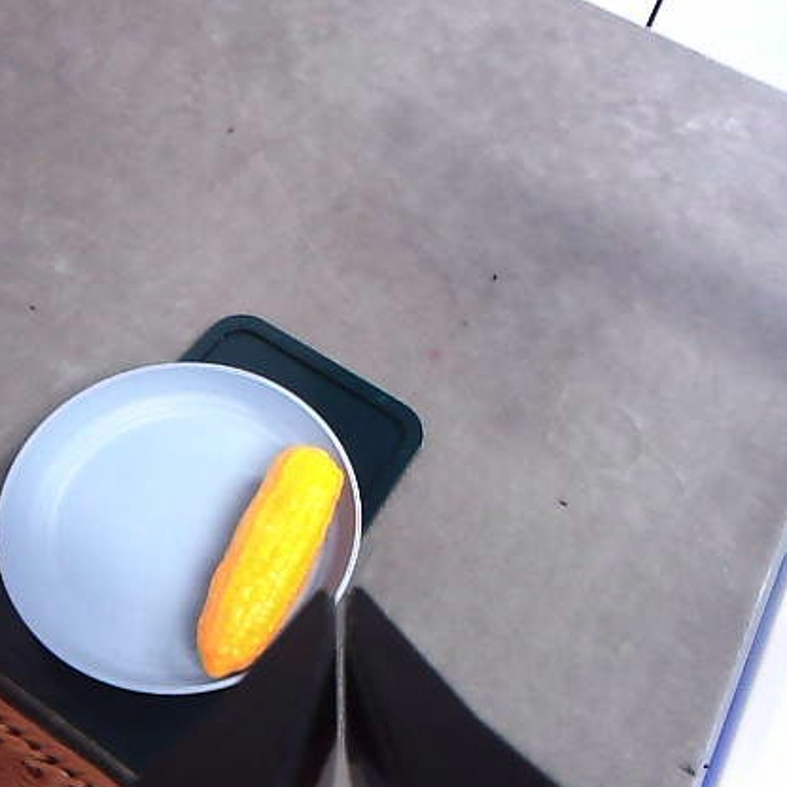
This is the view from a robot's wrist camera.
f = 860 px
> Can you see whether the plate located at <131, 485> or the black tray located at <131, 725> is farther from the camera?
The plate
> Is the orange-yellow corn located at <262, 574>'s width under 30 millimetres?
No
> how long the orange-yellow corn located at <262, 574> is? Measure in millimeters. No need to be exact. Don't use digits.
One hundred forty-one millimetres
